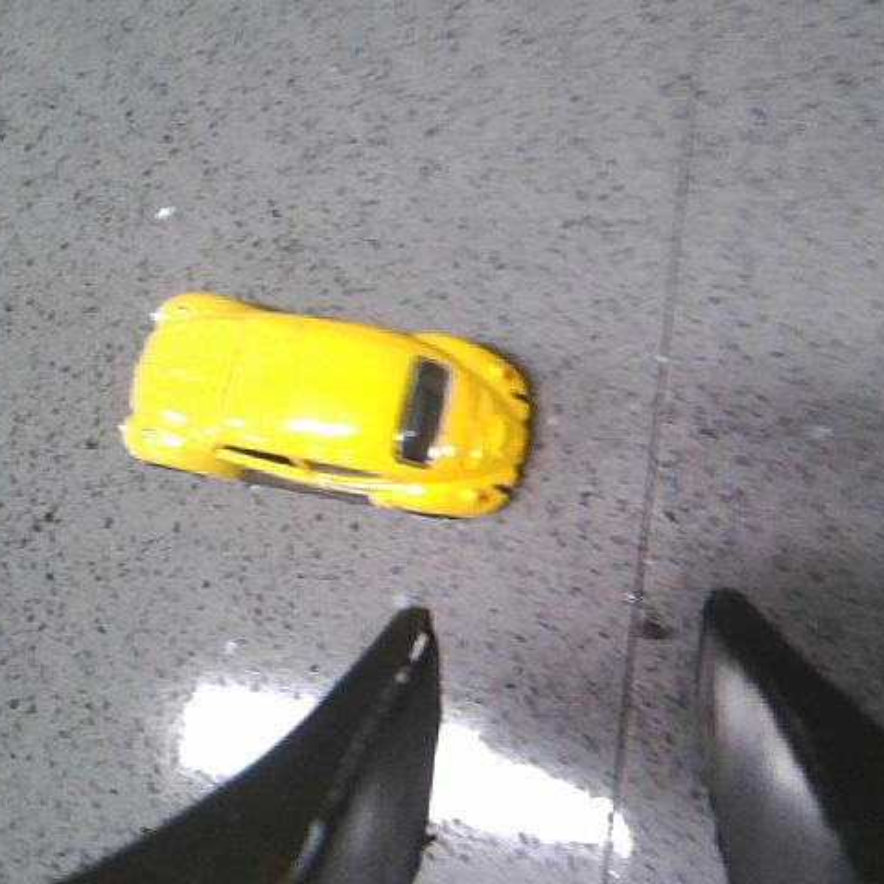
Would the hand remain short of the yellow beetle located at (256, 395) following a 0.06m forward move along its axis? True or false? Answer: True.
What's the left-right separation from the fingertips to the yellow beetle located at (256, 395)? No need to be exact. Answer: Left by 8cm.
